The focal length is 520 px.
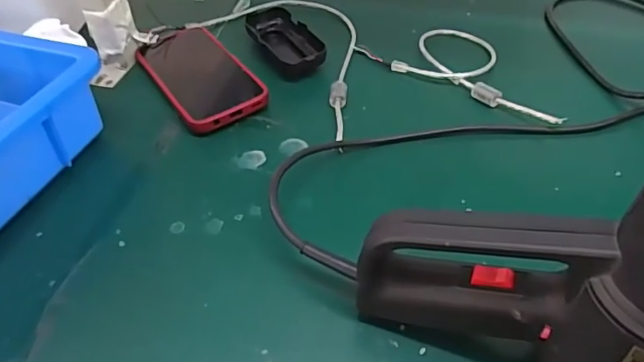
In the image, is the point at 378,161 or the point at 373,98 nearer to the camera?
the point at 378,161

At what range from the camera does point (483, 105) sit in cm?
48.2

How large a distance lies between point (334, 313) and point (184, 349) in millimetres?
100

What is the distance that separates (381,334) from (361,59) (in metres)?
0.30

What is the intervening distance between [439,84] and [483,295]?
0.27 metres

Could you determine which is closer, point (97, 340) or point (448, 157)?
point (97, 340)

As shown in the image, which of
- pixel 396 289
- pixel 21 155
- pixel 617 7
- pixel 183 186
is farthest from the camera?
pixel 617 7

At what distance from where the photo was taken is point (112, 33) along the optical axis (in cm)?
51.4

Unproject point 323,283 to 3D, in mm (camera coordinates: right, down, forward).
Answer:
(1, 72, 369)

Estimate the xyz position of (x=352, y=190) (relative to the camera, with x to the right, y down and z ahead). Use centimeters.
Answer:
(2.6, 0.7, 43.8)

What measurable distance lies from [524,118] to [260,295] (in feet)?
0.92

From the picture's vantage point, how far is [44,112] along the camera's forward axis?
0.38 metres

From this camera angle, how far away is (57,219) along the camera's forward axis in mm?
411

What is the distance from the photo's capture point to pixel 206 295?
36.4 cm

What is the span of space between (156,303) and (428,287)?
18.5cm

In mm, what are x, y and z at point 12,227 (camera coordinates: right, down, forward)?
(-238, 36, 400)

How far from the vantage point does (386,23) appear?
0.58 m

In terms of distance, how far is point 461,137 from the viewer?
0.46 meters

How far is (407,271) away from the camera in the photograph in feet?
1.02

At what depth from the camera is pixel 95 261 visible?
383 mm

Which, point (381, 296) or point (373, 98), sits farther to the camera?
point (373, 98)

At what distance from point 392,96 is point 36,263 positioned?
13.15 inches

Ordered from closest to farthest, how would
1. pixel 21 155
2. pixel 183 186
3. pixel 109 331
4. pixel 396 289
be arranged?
pixel 396 289 < pixel 109 331 < pixel 21 155 < pixel 183 186
